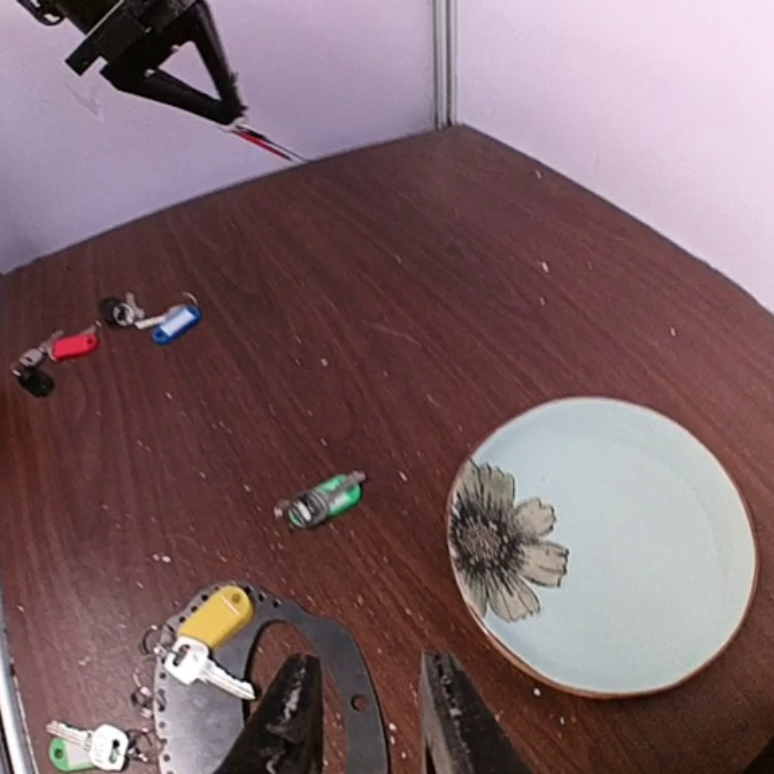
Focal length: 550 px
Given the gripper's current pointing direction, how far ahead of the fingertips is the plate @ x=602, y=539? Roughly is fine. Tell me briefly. Roughly 0.17 m ahead of the tips.
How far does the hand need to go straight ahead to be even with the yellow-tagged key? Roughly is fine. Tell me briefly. Around 0.15 m to go.
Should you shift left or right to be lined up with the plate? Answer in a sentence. The answer is right.
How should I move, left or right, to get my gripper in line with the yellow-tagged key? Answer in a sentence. I'd say left.
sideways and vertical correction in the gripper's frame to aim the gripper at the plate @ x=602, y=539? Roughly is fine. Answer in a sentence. You'd move 0.14 m to the right and 0.12 m down.
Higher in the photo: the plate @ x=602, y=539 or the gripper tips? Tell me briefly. In the photo, the plate @ x=602, y=539 appears higher than the gripper tips.
